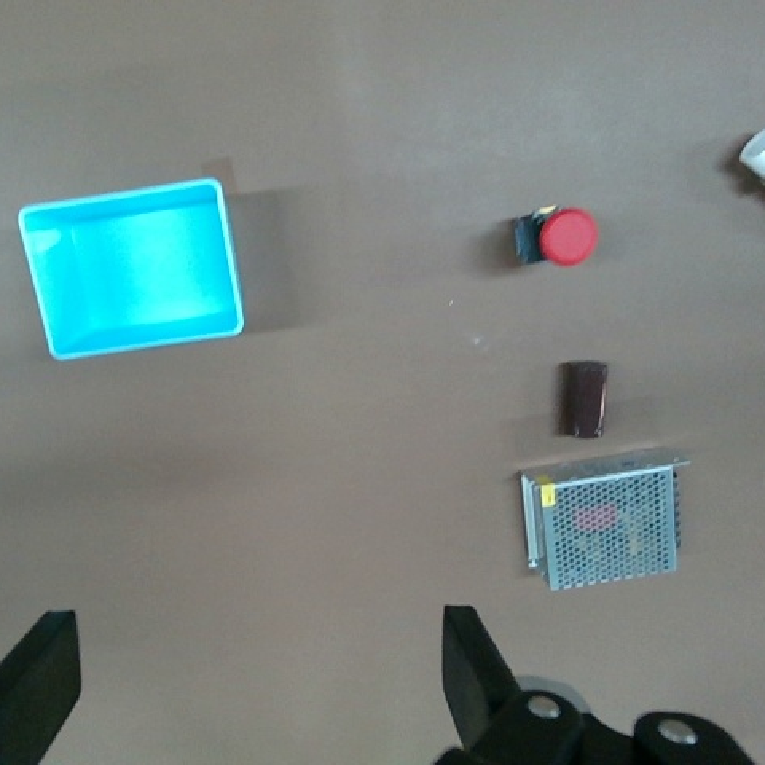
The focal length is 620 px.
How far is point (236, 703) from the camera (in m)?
0.604
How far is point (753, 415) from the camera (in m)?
0.529
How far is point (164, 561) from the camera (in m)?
0.567
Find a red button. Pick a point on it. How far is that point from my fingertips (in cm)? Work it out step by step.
Where the fingertips would meet: at (264, 622), depth ≈ 16.4 cm
Red button: at (569, 238), depth ≈ 42.3 cm
Ahead = object depth − fingertip depth = 42.3 − 16.4 = 25.9 cm
Right of the fingertips ≈ 19.4 cm
Down from the fingertips ≈ -16.6 cm
Straight-line distance = √(ahead² + right² + down²) = √(25.9² + 19.4² + (-16.6)²) = 36.4 cm
